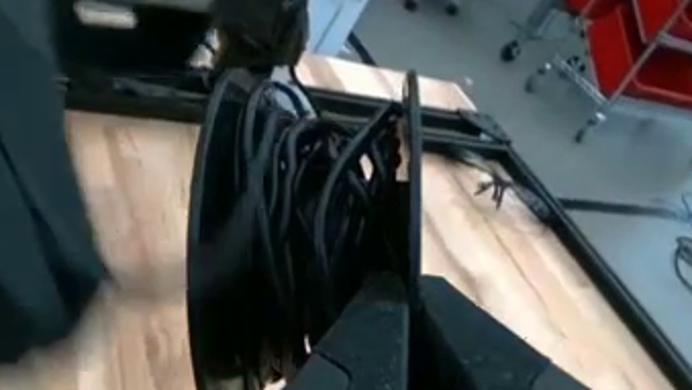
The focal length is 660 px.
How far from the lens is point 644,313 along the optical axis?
0.688m

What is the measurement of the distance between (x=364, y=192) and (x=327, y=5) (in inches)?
70.43

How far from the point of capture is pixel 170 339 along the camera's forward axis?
43.9cm

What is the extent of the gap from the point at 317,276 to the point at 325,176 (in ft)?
0.062

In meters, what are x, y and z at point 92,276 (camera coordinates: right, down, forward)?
(-0.034, 0.011, 0.090)

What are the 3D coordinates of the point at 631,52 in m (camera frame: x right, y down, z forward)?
(1.340, -0.670, 3.078)

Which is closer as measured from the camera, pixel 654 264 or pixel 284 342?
pixel 284 342

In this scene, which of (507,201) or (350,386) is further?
(507,201)

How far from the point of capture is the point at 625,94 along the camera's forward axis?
125.17 inches

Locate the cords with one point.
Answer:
(294, 233)

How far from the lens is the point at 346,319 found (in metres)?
0.086

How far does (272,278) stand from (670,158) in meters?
3.906

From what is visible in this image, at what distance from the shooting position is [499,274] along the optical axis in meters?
0.657

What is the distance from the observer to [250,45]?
618 mm

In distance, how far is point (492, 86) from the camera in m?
3.289

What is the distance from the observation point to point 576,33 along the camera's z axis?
3.534 metres

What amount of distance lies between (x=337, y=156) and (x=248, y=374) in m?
0.044

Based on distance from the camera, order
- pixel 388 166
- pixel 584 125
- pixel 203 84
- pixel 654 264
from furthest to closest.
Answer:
pixel 584 125
pixel 654 264
pixel 203 84
pixel 388 166
